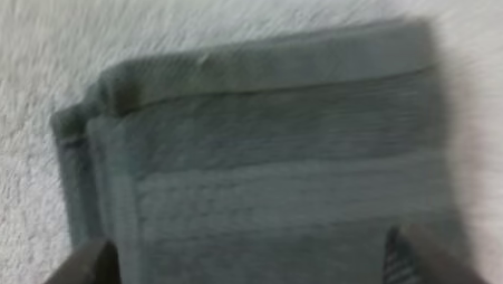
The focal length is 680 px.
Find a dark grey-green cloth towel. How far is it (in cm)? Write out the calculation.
Pixel: (249, 171)
Edge pixels: (70, 222), (444, 165)
Size in pixels = sqrt((444 - 70)^2 + (222 - 165)^2) = 378 px
True size: about 11.9 cm
Depth = focal length * true size / size in pixels = 680 * 11.9 / 378 = 21.4 cm
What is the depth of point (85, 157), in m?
0.21
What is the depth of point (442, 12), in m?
0.22
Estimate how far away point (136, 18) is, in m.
0.22
